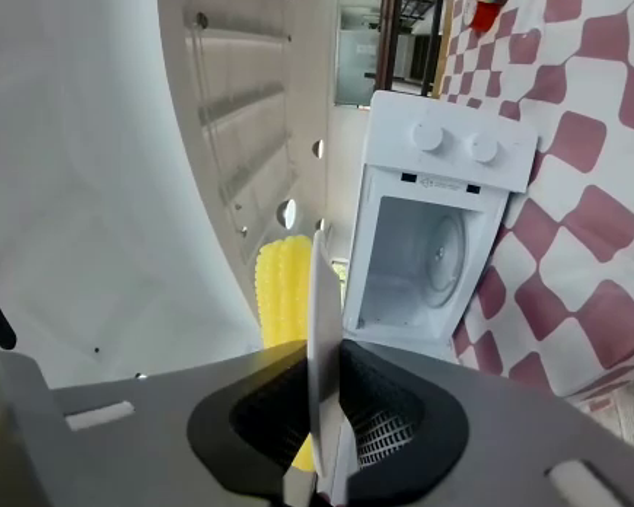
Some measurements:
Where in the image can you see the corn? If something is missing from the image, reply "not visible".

<279, 278>

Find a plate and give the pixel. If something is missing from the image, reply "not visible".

<317, 331>

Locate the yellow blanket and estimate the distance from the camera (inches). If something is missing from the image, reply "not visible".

not visible

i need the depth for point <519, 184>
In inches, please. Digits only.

9.2

